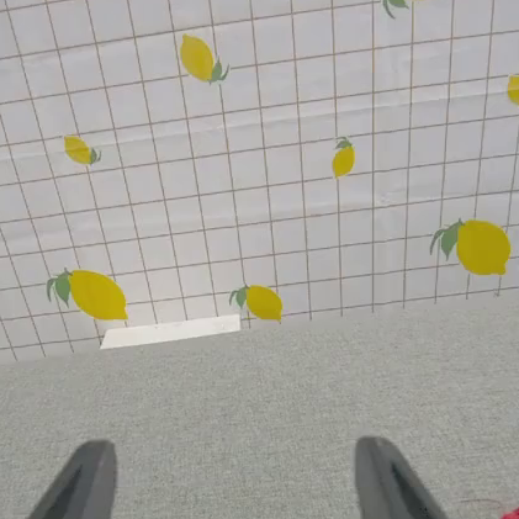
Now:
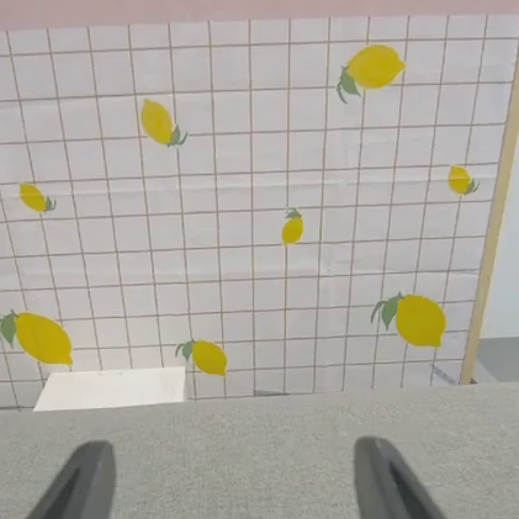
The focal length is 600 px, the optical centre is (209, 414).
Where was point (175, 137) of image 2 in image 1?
[217, 72]
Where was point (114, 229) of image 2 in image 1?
[160, 176]
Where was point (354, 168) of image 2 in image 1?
[406, 88]
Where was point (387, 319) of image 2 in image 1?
[447, 249]
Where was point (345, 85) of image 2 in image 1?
out of view
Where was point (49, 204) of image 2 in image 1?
[95, 155]
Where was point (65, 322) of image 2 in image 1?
[118, 277]
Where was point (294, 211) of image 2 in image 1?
[344, 140]
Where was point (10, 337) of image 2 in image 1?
[65, 296]
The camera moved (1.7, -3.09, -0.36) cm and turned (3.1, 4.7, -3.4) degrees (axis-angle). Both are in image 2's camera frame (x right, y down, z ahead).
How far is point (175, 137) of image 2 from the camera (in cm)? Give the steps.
Same point in image 1: (217, 72)
Lens distortion: small
Corrected for the turn = (217, 72) rotated by (-3.1, -4.7, 3.4) degrees = (187, 113)
Disparity in y = 113 - 137 = -24 px
Pixels from centre = 113 - 414 = -301 px
Depth = (focal length * move down - pixels from centre * move ahead) / disparity = (600 * (-3.09) - (-301) * (-0.36)) / (-24) = (-1854 - 108.36) / (-24) = -1962.36 / (-24) = 81.8 cm
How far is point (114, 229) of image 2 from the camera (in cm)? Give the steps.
Same point in image 1: (160, 176)
Lens distortion: small
Corrected for the turn = (160, 176) rotated by (-3.1, -4.7, 3.4) degrees = (125, 207)
Disparity in y = 207 - 229 = -22 px
Pixels from centre = 207 - 414 = -207 px
Depth = (focal length * move down - pixels from centre * move ahead) / disparity = (600 * (-3.09) - (-207) * (-0.36)) / (-22) = (-1854 - 74.52) / (-22) = -1928.52 / (-22) = 87.7 cm
